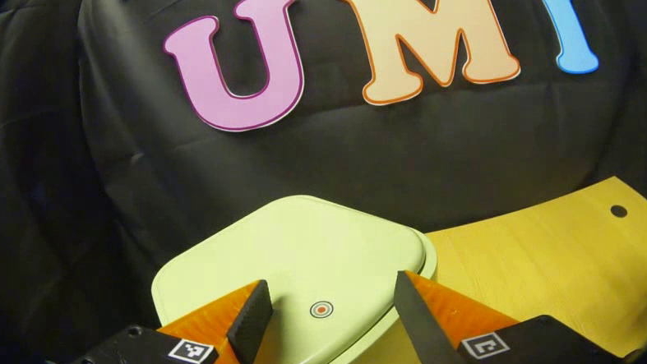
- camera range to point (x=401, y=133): 0.48 metres
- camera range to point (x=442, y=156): 0.49 metres
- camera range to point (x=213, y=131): 0.49 metres
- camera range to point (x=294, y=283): 0.16 metres
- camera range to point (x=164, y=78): 0.43 metres
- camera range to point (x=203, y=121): 0.48 metres
